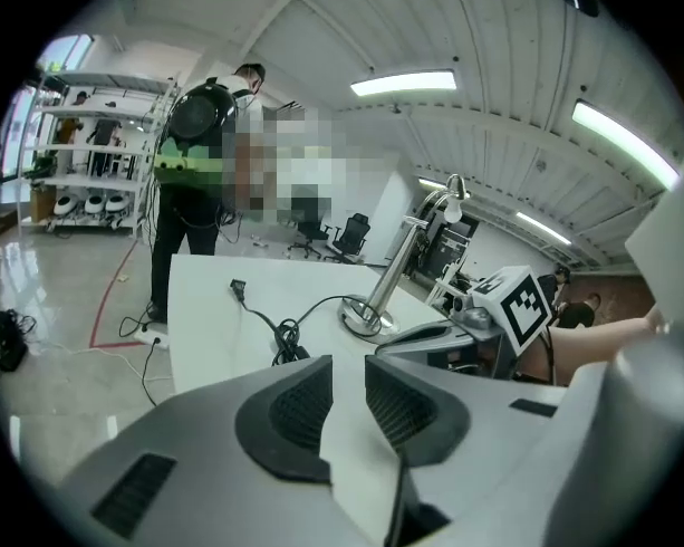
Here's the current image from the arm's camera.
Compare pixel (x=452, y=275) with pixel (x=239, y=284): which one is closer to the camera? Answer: pixel (x=239, y=284)
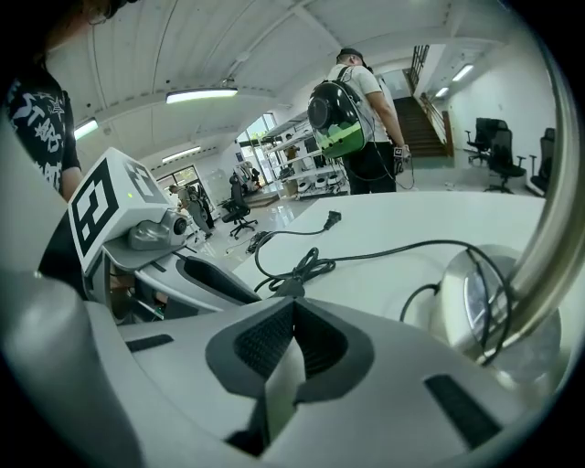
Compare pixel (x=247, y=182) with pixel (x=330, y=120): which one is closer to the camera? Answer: pixel (x=330, y=120)
